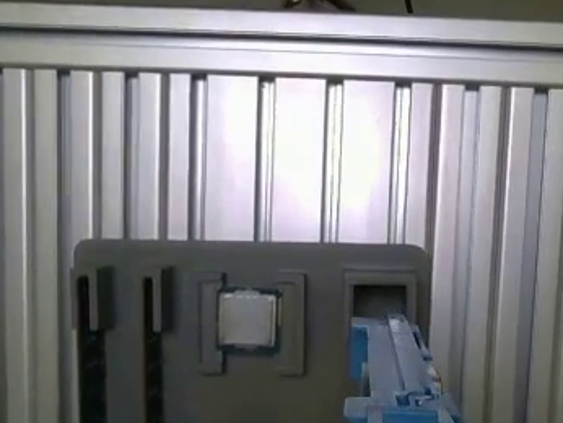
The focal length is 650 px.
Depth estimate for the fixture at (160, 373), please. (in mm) 377 millimeters
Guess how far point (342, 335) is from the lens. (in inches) 14.4 inches
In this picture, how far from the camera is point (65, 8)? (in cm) 39.6 centimeters
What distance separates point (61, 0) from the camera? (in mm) 1165 millimeters
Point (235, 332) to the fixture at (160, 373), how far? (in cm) 5.2 centimeters
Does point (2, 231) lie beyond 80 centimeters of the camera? nope
